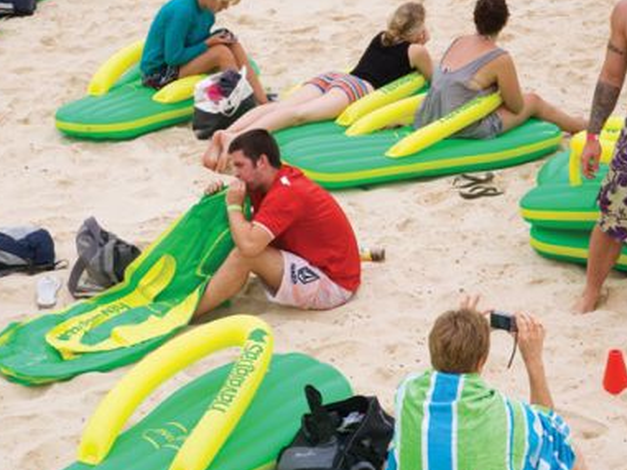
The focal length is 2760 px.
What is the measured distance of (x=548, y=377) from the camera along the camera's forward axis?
37.6 feet

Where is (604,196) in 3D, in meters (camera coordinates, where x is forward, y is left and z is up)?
(12.22, -1.29, 0.17)

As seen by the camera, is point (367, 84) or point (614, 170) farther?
point (367, 84)

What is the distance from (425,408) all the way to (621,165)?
3.75m

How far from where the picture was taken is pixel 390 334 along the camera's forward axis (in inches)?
487

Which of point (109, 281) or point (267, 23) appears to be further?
point (267, 23)

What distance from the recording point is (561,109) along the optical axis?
1734cm

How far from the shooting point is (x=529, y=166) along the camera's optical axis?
15888 millimetres

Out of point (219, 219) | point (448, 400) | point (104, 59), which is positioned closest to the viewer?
point (448, 400)

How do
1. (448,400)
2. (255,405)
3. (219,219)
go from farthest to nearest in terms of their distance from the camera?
(219,219) → (255,405) → (448,400)

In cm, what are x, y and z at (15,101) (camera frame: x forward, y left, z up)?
(1873, 203, 91)

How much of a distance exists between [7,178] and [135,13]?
532cm

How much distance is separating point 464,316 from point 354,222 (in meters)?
6.31

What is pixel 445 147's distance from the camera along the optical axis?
15.8 meters

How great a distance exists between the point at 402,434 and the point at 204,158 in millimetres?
6953

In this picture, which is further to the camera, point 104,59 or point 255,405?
point 104,59

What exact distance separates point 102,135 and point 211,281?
455cm

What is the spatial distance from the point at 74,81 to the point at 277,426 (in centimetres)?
909

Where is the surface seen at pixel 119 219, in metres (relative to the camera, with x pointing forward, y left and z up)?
(15.19, 1.07, 0.09)

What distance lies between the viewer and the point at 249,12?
21460 millimetres

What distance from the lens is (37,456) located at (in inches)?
422

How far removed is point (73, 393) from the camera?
11708 mm

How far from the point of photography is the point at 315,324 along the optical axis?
1266cm
